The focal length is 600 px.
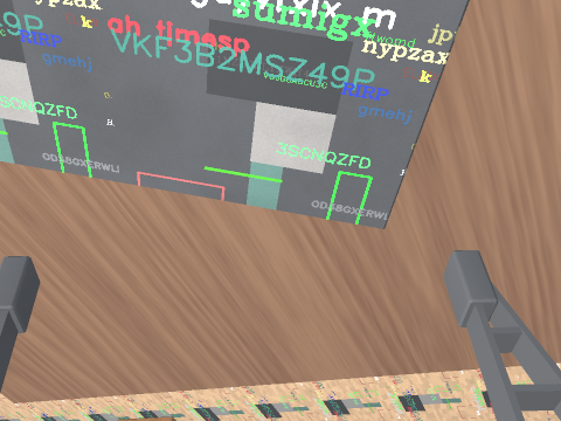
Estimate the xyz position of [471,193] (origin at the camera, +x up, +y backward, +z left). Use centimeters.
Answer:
(0.8, -27.6, -8.5)

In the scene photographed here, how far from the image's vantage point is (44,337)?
0.424 m

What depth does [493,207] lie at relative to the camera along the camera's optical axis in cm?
28.0

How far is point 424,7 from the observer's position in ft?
0.604

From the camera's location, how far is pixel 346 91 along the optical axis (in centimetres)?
20.9

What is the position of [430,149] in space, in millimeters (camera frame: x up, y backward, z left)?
(26, -261, -64)

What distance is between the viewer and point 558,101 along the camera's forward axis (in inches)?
9.33

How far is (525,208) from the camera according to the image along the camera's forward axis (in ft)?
0.913

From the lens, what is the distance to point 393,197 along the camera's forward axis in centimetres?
24.1

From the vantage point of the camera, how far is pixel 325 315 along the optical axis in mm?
358

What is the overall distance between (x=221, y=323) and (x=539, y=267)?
185 mm

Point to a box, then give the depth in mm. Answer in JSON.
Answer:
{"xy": [181, 91], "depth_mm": 217}

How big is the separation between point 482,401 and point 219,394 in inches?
29.81

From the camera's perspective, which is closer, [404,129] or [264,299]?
[404,129]

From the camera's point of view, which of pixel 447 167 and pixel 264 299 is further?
pixel 264 299

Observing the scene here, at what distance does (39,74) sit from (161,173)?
0.200ft
